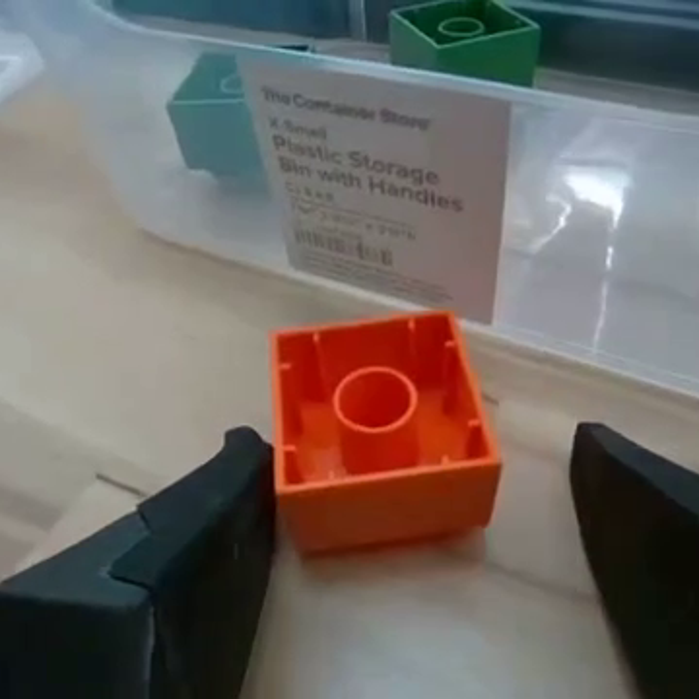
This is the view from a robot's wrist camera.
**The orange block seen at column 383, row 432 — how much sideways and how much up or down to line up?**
0.3 inches to the left, 0.4 inches up.

